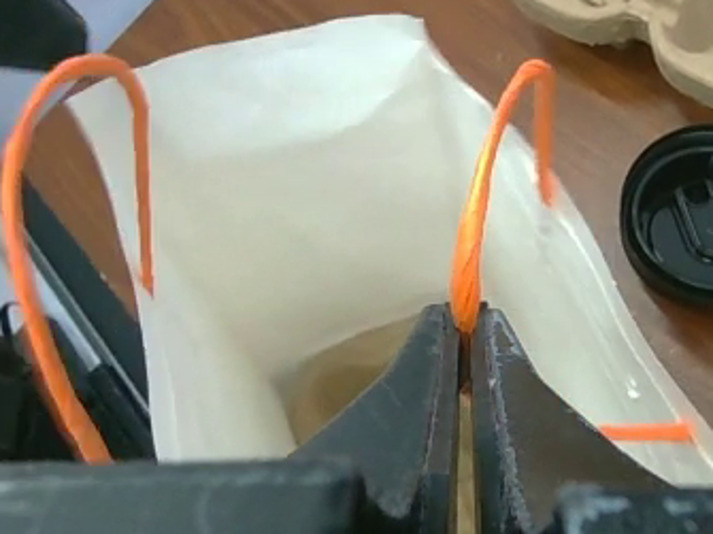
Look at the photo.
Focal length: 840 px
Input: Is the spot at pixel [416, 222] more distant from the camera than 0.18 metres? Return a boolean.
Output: True
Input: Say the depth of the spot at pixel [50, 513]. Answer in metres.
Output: It's about 0.036 metres away.
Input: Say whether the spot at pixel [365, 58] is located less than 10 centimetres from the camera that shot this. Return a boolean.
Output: False
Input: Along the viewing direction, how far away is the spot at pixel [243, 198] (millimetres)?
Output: Maybe 278 millimetres.
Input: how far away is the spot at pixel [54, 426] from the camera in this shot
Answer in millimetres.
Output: About 533 millimetres from the camera.
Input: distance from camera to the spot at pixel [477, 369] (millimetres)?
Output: I'd say 119 millimetres.
